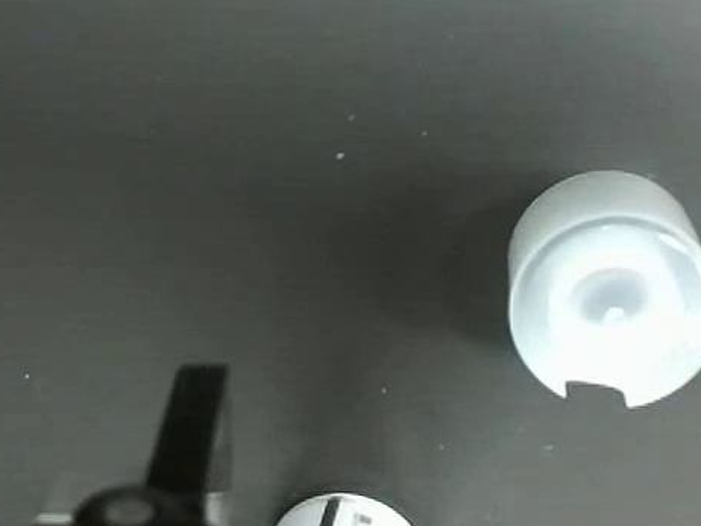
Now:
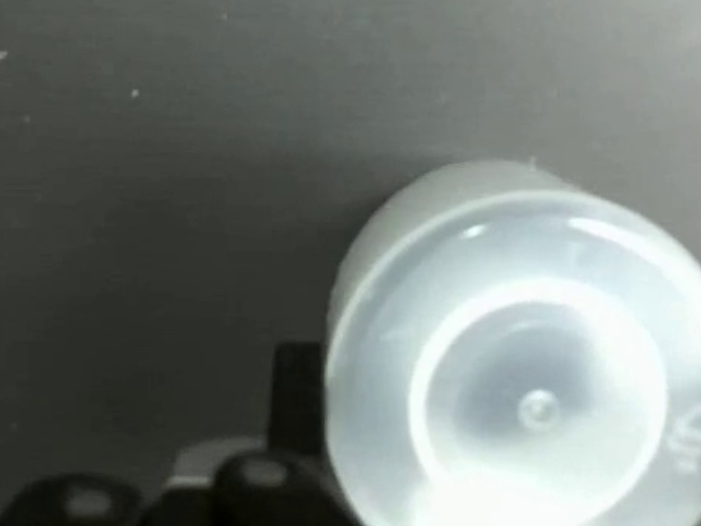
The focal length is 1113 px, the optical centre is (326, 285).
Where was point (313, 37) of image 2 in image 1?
[523, 94]
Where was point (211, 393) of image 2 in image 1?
[471, 287]
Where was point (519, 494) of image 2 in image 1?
[633, 347]
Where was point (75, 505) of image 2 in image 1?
on the gripper
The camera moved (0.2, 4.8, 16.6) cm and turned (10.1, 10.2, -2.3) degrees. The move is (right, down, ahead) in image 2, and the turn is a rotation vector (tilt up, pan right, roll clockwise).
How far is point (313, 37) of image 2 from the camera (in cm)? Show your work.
In image 1: (523, 94)
Lens distortion: small
With the camera's turn undone = (523, 94) rotated by (-10.1, -10.2, 2.3) degrees = (324, 298)
Shift in y = 298 - 37 = 261 px
Pixels from centre = 298 - 285 = 13 px
Depth = (focal length * move down - pixels from centre * move ahead) / shift = (1113 * 4.8 - 13 * 16.6) / 261 = (5342.4 - 215.8) / 261 = 5126.6 / 261 = 19.6 cm
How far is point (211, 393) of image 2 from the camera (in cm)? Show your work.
In image 1: (471, 287)
Lens distortion: small
With the camera's turn undone = (471, 287) rotated by (-10.1, -10.2, 2.3) degrees = (268, 487)
Shift in y = 487 - 393 = 94 px
Pixels from centre = 487 - 285 = 202 px
Depth = (focal length * move down - pixels from centre * move ahead) / shift = (1113 * 4.8 - 202 * 16.6) / 94 = (5342.4 - 3353.2) / 94 = 1989.2 / 94 = 21.2 cm
